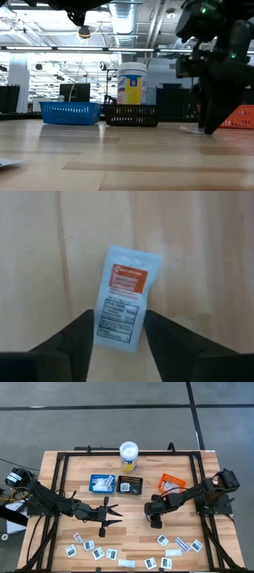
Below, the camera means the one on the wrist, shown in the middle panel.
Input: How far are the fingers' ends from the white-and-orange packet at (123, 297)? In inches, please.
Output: 0.5in.
